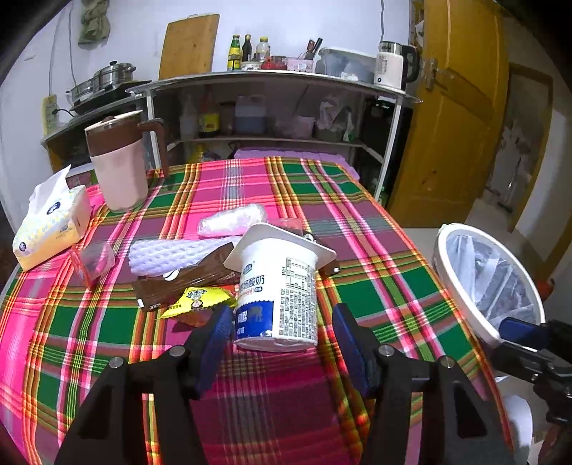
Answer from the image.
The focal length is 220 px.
For the plaid-covered tabletop @ 375,297 and the upside-down yogurt cup @ 277,289, whose distance to the camera is larger?
That would be the plaid-covered tabletop.

How far is the brown-lidded pink jug @ 119,160 away from the plaid-covered tabletop @ 375,297, in inches?
Best guess: 13.2 inches.

More than 2.3 inches between the camera and point 284,373? Return a boolean.
true

The brown wrapper @ 185,277 and the brown-lidded pink jug @ 119,160: which one is nearer to the camera?
The brown wrapper is in front.

Where along the depth axis is the yellow snack wrapper @ 197,299, counting from the camera, in inches?
About 5.3 inches.

Need the farther of point 323,389 and point 301,94 from the camera.
Point 301,94 sits farther back.

